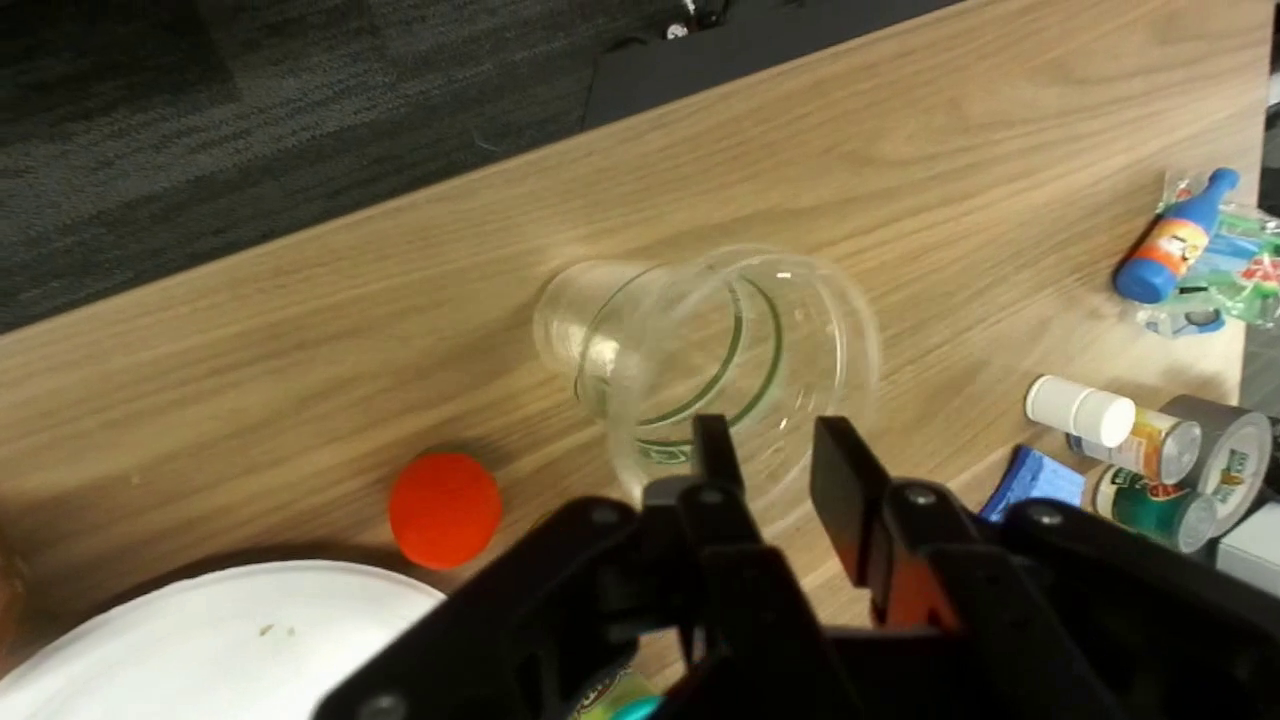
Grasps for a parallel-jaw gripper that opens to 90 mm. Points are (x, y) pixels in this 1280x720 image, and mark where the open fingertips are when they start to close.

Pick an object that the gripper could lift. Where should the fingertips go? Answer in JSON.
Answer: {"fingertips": [[363, 535], [508, 455]]}

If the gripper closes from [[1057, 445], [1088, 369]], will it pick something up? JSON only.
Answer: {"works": true}

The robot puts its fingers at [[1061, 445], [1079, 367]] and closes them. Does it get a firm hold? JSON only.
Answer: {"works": true}

